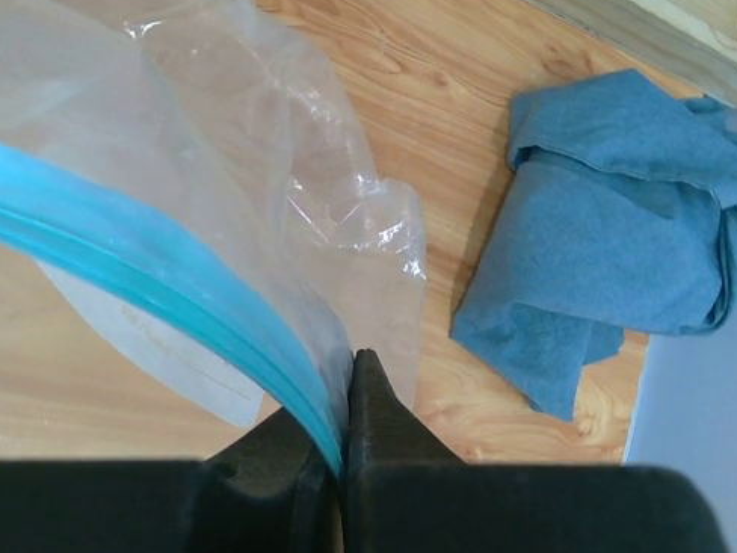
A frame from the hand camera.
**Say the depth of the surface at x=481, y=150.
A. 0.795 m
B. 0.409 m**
B

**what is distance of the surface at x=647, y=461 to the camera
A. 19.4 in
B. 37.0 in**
A

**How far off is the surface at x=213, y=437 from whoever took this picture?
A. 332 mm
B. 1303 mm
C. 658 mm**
A

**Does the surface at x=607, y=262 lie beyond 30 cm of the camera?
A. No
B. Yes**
B

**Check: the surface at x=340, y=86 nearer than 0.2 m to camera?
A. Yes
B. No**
B

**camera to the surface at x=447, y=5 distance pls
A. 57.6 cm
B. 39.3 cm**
B

